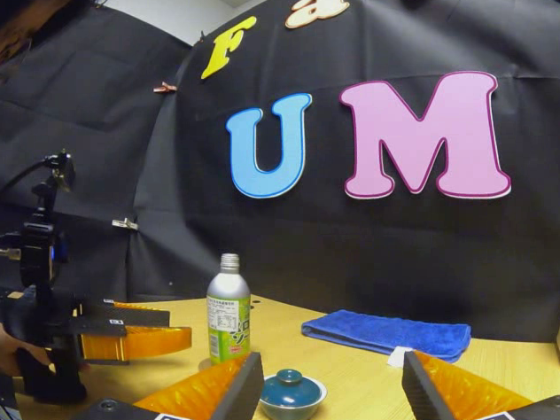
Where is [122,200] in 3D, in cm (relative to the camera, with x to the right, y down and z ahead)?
(-71.3, -6.3, 114.1)

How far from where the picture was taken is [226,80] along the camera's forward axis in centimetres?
106.9

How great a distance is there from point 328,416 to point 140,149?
1384mm

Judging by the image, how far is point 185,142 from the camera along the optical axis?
1219 millimetres

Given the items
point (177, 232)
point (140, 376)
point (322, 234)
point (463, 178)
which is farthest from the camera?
point (177, 232)

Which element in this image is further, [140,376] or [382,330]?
[382,330]

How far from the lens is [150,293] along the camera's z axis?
1.09 m

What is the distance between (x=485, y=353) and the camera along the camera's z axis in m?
0.37

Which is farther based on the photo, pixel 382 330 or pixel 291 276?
pixel 291 276

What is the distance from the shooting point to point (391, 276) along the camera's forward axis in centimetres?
59.0

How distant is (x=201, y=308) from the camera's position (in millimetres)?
738

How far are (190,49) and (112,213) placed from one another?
1237mm

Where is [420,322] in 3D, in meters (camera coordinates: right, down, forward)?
(0.311, 0.288, 0.540)

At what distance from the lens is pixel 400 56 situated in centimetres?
56.0

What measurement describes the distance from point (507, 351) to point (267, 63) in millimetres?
1174

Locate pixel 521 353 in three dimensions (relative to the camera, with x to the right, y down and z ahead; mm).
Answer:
(443, 303, 323)

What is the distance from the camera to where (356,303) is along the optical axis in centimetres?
65.3

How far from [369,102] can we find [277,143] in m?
0.31

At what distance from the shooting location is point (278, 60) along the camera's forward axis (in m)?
0.86

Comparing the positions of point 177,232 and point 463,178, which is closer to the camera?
point 463,178

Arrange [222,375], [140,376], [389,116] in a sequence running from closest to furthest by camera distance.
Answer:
[222,375] → [140,376] → [389,116]

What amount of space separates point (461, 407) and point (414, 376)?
0.04 m

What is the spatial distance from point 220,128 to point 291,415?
1.03 meters
